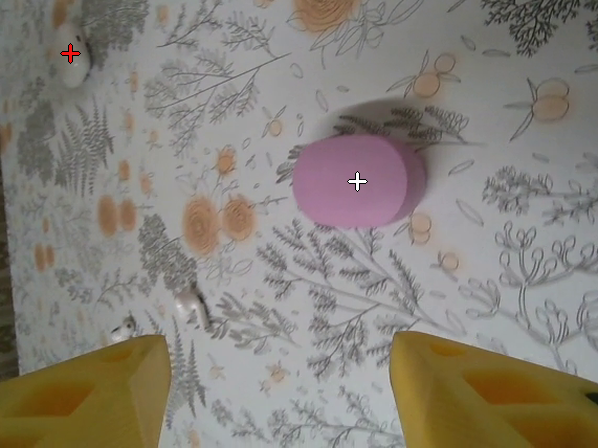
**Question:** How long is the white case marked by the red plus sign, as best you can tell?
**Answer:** I'd guess 5.7 cm.

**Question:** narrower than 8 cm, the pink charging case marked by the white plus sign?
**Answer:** yes

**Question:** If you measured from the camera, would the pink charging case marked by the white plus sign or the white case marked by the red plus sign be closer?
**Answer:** Pretty sure it's the pink charging case.

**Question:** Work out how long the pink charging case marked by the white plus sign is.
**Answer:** Roughly 6.1 cm.

